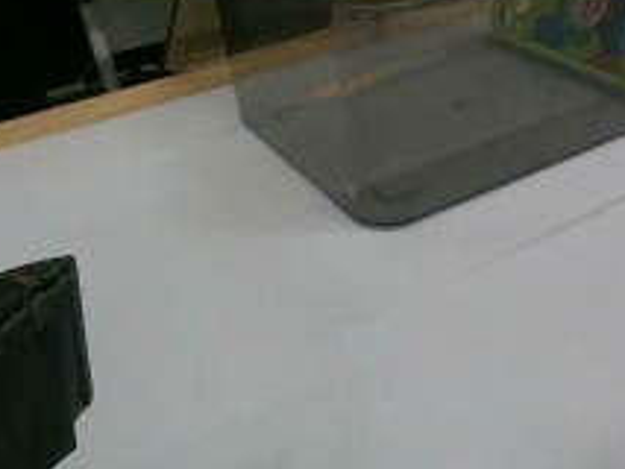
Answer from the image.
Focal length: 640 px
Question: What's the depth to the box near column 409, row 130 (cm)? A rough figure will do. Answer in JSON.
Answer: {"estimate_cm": 26}

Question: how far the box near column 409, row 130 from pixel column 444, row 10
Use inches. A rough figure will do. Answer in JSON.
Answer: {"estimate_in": 2}

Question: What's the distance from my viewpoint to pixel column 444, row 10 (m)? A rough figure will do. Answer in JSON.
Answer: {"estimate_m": 0.24}

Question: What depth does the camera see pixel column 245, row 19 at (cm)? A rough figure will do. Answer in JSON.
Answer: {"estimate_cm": 32}

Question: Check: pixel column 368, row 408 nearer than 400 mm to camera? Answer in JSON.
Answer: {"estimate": true}

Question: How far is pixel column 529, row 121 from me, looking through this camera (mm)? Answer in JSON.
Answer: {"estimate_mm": 293}

